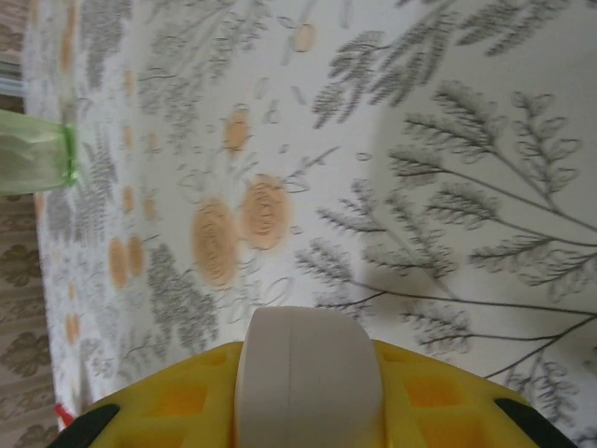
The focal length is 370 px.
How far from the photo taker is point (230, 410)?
69 millimetres

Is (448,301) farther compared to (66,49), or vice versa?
(66,49)

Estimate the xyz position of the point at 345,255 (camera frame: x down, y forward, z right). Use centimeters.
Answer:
(1.0, 11.5, 1.4)

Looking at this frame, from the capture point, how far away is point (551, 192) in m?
0.074

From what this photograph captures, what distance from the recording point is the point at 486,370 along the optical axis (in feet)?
0.281

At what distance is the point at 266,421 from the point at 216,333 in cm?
11.7

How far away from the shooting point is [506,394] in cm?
6.5

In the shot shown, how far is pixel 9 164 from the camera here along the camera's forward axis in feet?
1.017

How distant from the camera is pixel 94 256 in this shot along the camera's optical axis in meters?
0.326

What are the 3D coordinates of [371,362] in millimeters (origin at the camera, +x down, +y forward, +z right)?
(28, 74, 14)

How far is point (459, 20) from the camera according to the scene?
0.280 feet

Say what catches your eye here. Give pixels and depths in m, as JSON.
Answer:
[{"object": "white charging case", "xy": [308, 365], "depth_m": 0.071}]

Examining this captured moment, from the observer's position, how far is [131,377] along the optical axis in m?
0.272

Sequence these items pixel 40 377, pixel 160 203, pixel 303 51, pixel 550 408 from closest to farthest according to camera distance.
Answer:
pixel 550 408 → pixel 303 51 → pixel 160 203 → pixel 40 377

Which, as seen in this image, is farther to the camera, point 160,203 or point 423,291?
point 160,203

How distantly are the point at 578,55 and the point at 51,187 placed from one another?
0.414 meters

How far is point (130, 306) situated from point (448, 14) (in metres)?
0.264

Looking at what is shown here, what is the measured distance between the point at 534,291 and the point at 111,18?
307 millimetres
